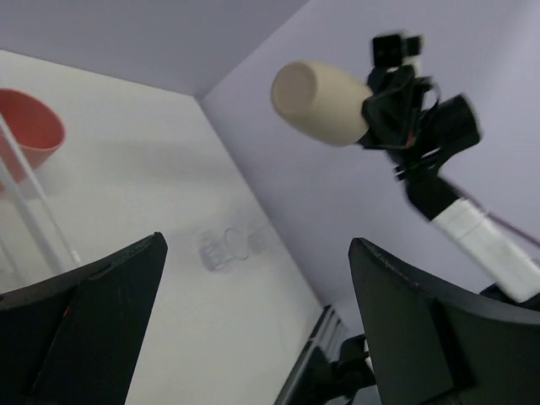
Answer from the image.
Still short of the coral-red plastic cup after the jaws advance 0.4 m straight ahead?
nope

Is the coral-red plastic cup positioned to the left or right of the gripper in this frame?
left

